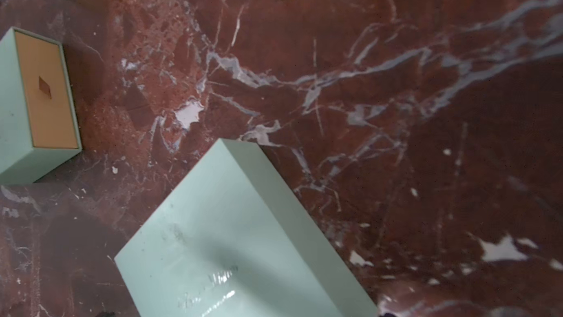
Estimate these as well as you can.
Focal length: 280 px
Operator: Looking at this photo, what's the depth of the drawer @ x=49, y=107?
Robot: About 21.1 centimetres.
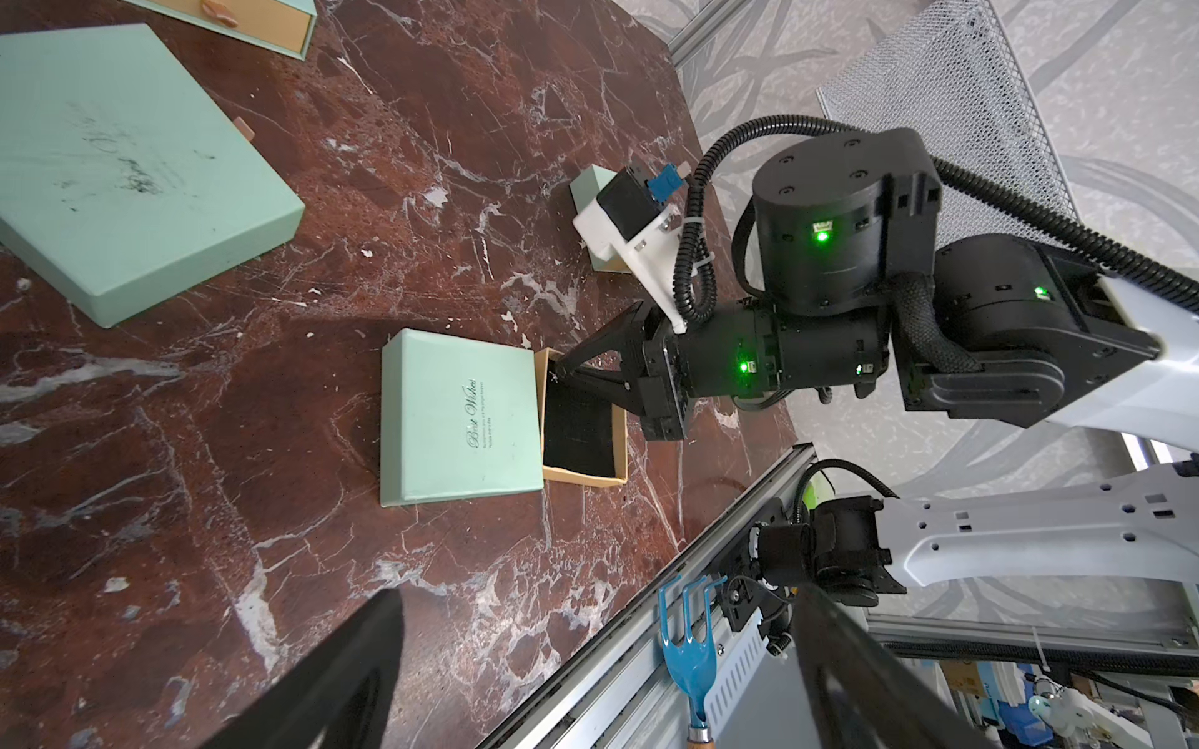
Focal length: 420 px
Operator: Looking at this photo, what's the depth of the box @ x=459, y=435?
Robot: About 24.7 centimetres.
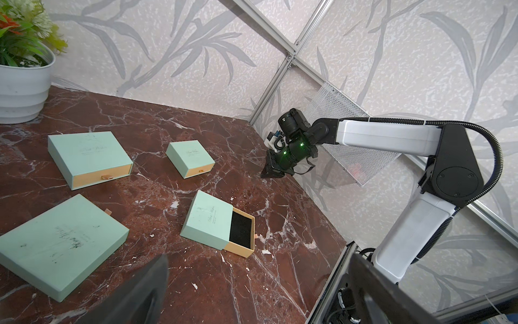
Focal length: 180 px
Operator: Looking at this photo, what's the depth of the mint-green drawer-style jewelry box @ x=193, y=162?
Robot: About 46.6 centimetres.
